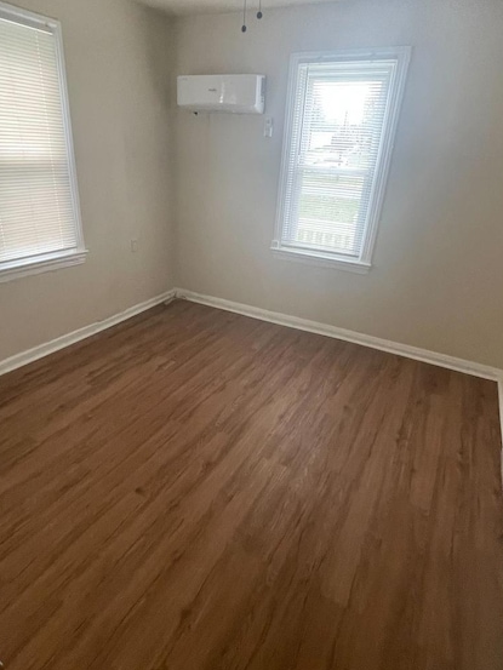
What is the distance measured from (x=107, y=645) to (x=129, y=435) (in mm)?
1044

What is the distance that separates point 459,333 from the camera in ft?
9.97

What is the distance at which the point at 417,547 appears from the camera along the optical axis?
1.71 m

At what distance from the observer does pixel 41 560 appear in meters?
1.54

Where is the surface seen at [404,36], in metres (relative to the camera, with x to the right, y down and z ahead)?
(1.00, -1.96, 2.60)

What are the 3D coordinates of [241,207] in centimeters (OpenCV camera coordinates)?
(-9, -115, 356)

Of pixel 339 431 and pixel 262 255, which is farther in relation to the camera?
pixel 262 255

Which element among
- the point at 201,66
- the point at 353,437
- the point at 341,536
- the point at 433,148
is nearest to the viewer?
the point at 341,536

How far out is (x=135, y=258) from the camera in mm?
3572

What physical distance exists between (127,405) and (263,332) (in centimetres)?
145

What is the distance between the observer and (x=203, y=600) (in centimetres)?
145

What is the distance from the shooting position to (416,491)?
6.51 ft

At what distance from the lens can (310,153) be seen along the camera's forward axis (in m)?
3.12

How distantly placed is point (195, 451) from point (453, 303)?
2184 millimetres

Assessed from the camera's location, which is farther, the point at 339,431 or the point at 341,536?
the point at 339,431

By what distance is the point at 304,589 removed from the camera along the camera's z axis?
4.98 ft

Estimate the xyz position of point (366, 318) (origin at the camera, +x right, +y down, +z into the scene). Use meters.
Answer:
(0.97, -0.14, 3.36)

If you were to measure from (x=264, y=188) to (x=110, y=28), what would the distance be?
158 cm

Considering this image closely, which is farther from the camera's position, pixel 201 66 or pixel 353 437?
pixel 201 66

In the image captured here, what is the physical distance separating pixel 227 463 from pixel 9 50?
2675 millimetres

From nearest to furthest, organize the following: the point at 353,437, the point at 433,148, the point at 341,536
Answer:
the point at 341,536, the point at 353,437, the point at 433,148

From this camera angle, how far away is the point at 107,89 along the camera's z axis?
2.88 m

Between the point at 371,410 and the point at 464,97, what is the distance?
6.88ft
